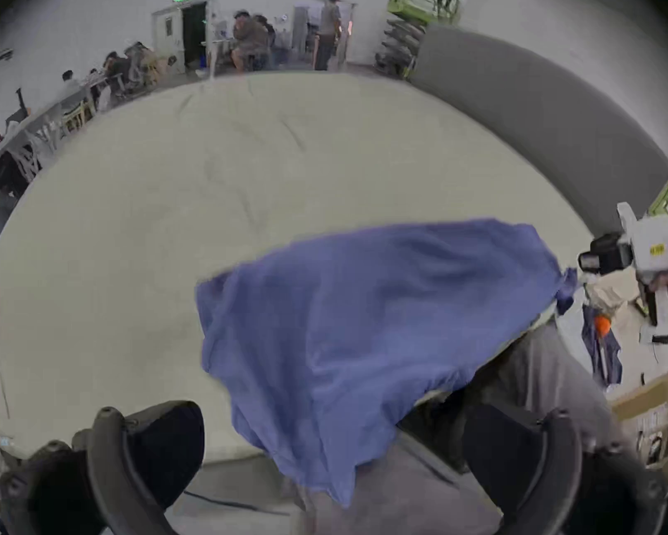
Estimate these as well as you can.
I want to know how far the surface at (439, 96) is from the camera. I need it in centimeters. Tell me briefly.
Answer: Measured from the camera, the surface at (439, 96) is 109.6 centimeters away.
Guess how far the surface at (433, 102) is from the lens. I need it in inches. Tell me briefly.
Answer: The distance between the lens and the surface at (433, 102) is 38.4 inches.
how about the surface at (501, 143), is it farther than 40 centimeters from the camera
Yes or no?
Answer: yes
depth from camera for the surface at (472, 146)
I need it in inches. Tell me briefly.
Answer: Relative to the camera, the surface at (472, 146) sits at a depth of 24.7 inches.
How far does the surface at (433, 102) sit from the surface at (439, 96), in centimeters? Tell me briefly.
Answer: From the surface at (439, 96) to the surface at (433, 102) it is 23.7 centimeters.
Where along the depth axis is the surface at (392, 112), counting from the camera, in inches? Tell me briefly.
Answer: The z-distance from the camera to the surface at (392, 112) is 25.8 inches.
